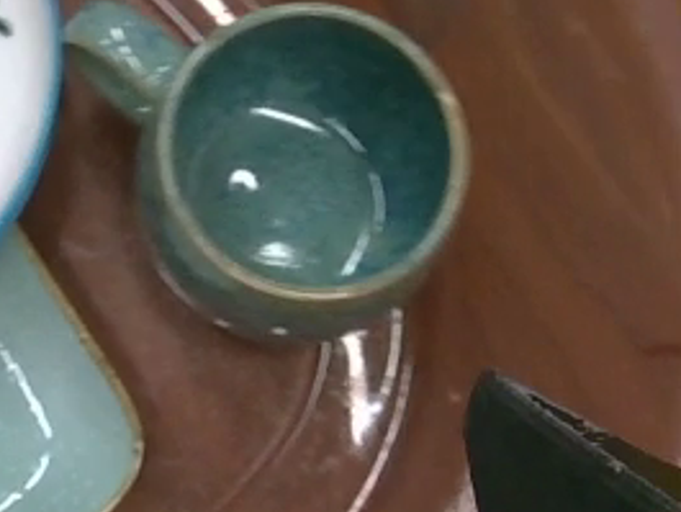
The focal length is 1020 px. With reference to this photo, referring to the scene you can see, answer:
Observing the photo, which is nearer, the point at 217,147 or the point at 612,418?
the point at 612,418

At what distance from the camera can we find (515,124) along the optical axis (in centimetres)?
30.3

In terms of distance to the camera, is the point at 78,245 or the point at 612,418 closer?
the point at 612,418

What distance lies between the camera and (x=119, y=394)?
0.343 meters

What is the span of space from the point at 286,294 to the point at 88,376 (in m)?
0.091

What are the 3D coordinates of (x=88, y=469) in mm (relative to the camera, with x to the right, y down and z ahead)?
(-87, 74, 339)

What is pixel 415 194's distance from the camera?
1.115ft

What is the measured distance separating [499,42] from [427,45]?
0.135 ft

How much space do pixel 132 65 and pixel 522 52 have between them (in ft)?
0.383

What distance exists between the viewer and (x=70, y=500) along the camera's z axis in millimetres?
337

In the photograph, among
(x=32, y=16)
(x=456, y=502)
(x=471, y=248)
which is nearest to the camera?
(x=32, y=16)

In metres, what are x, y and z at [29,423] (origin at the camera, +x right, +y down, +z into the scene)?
(-0.109, 0.059, 0.342)

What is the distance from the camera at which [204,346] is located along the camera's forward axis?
37.5 centimetres

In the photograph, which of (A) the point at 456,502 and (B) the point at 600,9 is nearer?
(B) the point at 600,9

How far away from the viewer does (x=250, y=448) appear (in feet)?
1.224

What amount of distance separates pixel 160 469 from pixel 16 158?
12.7 cm

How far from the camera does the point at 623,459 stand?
4.49 inches

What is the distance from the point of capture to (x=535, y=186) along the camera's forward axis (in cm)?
30.2

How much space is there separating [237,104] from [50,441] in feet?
0.455

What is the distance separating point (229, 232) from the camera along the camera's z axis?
370mm

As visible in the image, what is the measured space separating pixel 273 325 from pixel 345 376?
7.3 cm

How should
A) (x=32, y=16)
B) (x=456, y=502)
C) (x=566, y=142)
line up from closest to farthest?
(x=566, y=142) → (x=32, y=16) → (x=456, y=502)

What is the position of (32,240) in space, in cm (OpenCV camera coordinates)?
(-11.6, -0.6, 37.0)
